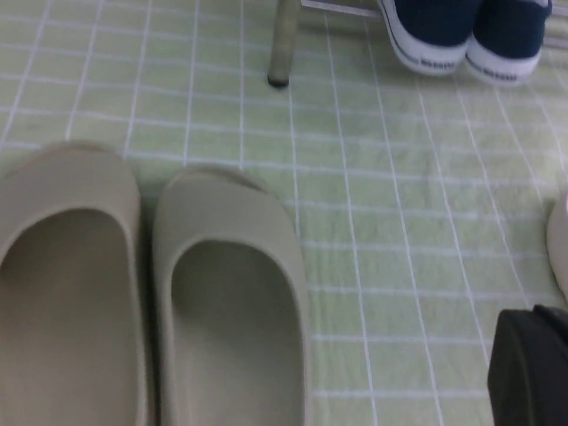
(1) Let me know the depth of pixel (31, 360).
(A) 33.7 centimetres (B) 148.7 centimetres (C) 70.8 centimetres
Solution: A
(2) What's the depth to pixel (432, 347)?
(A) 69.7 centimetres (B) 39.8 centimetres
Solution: B
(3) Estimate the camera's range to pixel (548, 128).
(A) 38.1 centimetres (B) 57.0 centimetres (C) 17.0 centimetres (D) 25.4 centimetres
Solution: B
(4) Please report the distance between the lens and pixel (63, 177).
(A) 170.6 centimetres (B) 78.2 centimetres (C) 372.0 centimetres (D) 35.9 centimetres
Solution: D
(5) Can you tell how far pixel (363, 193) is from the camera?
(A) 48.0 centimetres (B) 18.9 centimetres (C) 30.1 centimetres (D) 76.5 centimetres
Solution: A
